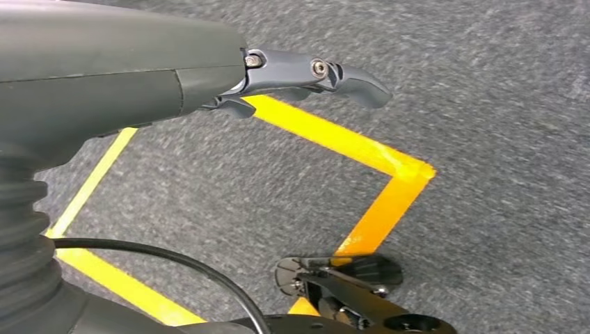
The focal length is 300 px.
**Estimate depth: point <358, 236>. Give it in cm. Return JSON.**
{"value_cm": 23.9}

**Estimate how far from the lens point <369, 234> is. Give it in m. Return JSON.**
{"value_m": 0.239}

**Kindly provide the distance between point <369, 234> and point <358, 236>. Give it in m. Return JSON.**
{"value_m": 0.009}

